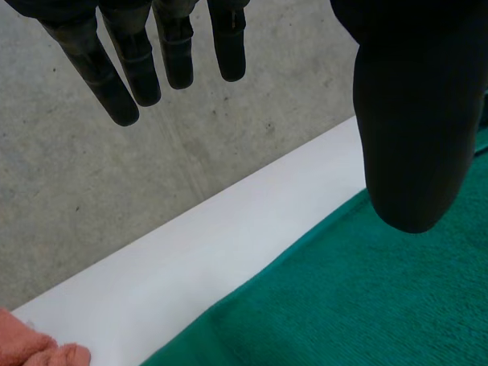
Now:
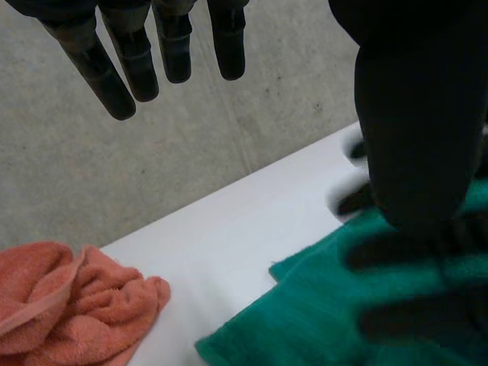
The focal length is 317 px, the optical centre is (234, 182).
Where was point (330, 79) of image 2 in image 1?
[279, 97]
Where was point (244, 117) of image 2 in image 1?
[190, 142]
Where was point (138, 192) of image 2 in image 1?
[73, 232]
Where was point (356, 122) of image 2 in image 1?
[312, 139]
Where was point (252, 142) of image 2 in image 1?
[202, 168]
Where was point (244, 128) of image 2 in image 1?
[192, 153]
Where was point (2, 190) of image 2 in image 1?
out of view
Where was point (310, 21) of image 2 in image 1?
[254, 39]
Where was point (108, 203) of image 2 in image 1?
[35, 248]
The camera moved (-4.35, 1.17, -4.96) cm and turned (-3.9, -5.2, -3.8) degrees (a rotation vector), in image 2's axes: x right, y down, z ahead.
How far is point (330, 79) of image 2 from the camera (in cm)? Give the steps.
In image 1: (279, 97)
Lens distortion: small
With the camera's turn undone = (279, 97) rotated by (3.9, 5.2, 3.8) degrees = (317, 76)
Shift in x = 317 - 330 = -13 px
Pixels from centre = 317 - 234 = 83 px
Depth = (focal length * move right - pixels from centre * move ahead) / shift = (317 * (-4.35) - 83 * (-4.96)) / (-13) = (-1378.95 - (-411.68)) / (-13) = -967.27 / (-13) = 74.4 cm
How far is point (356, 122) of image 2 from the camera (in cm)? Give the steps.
In image 1: (312, 139)
Lens distortion: small
With the camera's turn undone = (312, 139) rotated by (3.9, 5.2, 3.8) degrees = (348, 122)
Shift in x = 348 - 356 = -8 px, too small to triangulate
Depth by eye ~ 79.2 cm
